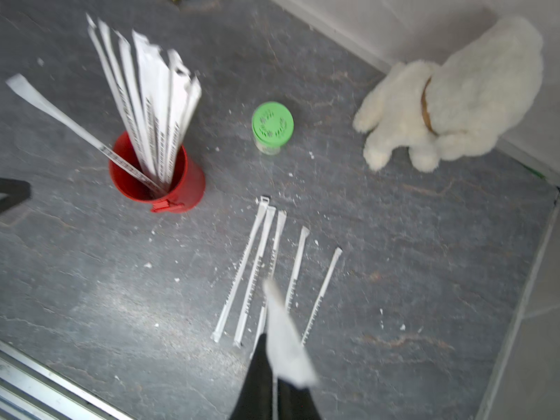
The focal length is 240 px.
### the depth at the spot at pixel (93, 259)?
A) 8.3 cm
B) 17.8 cm
C) 37.9 cm
C

### depth from camera for the spot at pixel (357, 378)
A) 4.1 cm
B) 40.3 cm
C) 18.9 cm
D) 8.8 cm
B

### Which object lies further away from the lens, the spot at pixel (484, 99) or the spot at pixel (198, 336)?
A) the spot at pixel (484, 99)
B) the spot at pixel (198, 336)
B

### Say the depth of the spot at pixel (335, 190).
A) 43.0 cm
B) 22.2 cm
C) 83.4 cm
A

### I need the actual distance from the spot at pixel (68, 36) to the spot at pixel (516, 312), not the on-screen one.
A) 171.7 cm
B) 93.8 cm
B

